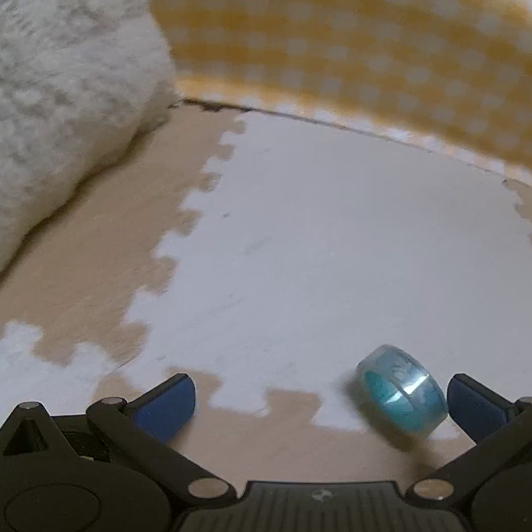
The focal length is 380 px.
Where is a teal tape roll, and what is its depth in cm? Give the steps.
Position in the image: (397, 382)
Opposite edges: (381, 411), (425, 369)
Span in pixels = √((425 − 381)² + (411 − 369)²) = 61 px
Real span ≈ 2.5 cm
Depth = focal length × real span / span in pixels = 380 × 2.5 / 61 = 15.6 cm
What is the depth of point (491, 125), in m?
0.341
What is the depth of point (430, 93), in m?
0.326
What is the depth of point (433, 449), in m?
0.164
